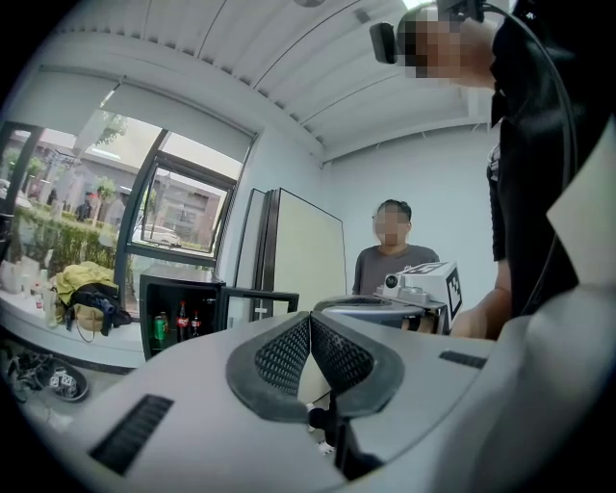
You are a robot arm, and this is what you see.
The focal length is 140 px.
What distance is the point at column 225, row 124 from the camera at?
Approx. 117.0 cm.
What distance is the point at column 251, row 219 from the camera at?
Approx. 118.8 cm.
What distance is the point at column 229, row 183 from the camera at?
Approx. 133.5 cm.
